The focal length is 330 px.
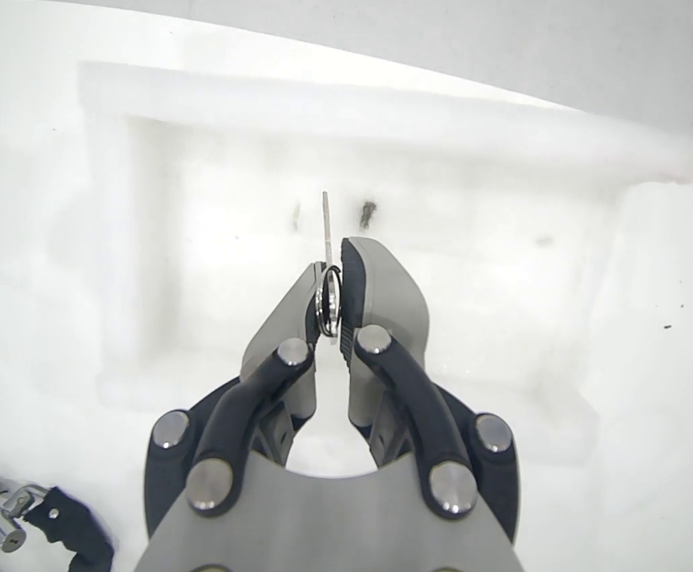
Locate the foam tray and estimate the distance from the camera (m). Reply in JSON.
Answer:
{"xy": [396, 120], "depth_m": 0.159}

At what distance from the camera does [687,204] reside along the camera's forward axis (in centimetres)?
17.5

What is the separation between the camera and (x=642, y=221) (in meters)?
0.177

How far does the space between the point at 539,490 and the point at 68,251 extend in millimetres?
371

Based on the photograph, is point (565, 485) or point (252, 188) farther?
point (565, 485)

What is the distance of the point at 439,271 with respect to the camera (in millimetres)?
176

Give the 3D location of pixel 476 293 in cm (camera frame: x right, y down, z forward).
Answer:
(7.2, 0.5, 17.9)

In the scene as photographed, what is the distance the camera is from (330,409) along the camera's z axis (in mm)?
227

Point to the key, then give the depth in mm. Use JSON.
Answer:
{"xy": [325, 227], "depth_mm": 169}

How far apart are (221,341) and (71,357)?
117 mm

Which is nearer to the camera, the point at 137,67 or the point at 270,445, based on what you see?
the point at 270,445

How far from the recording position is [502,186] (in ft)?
0.523

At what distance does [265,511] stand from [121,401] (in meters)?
0.229

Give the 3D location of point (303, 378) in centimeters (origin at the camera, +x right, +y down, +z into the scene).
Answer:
(-1.1, 2.4, 8.5)

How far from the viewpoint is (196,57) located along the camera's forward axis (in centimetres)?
16.0

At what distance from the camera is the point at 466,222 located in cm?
16.7

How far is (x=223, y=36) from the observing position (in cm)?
15.5

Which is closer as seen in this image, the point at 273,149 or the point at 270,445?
the point at 270,445

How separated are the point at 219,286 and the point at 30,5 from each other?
0.194 metres
